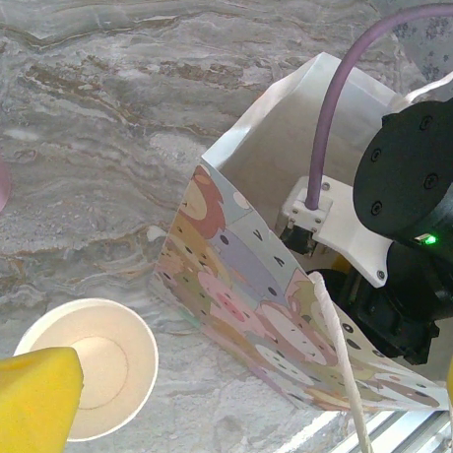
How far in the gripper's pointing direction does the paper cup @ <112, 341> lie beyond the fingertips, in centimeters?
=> 20.1 centimeters
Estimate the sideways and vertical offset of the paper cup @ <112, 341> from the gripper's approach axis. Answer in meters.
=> left by 0.137 meters and down by 0.177 meters
